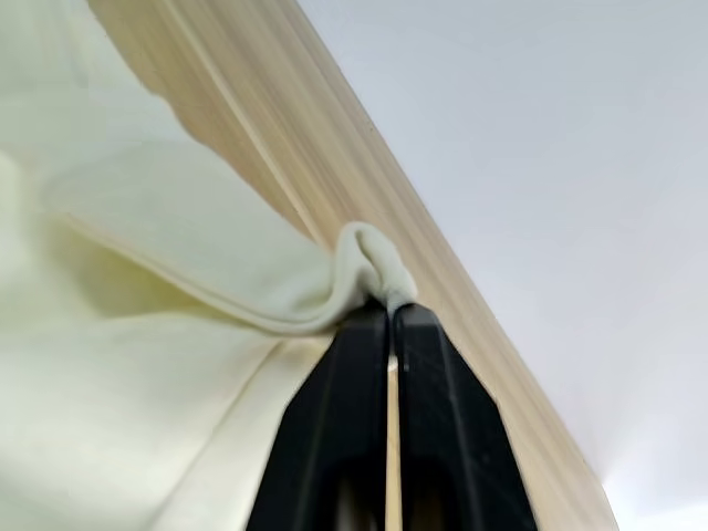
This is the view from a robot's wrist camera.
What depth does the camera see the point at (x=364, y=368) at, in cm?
Around 6.3 cm.
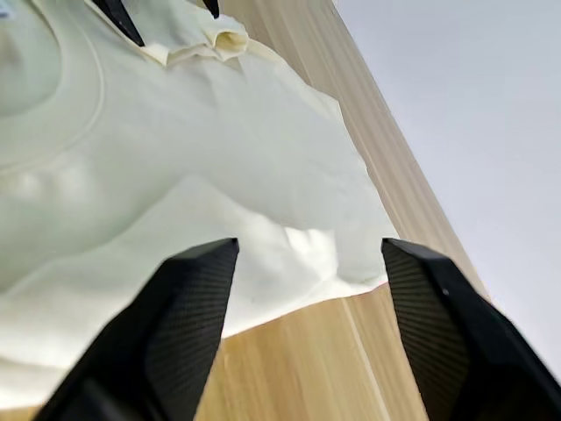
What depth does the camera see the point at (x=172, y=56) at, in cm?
Around 24.1 cm.
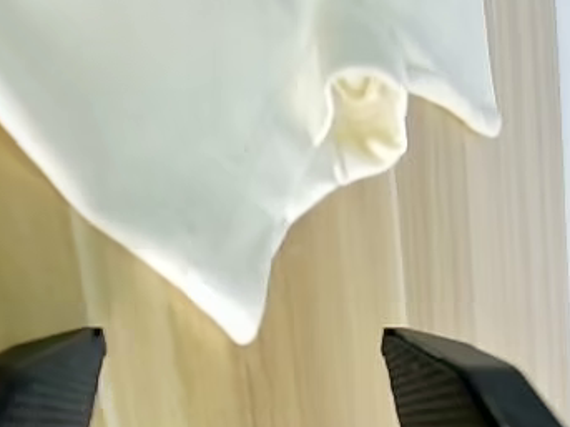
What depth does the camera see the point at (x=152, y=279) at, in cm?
Around 12.7 cm.
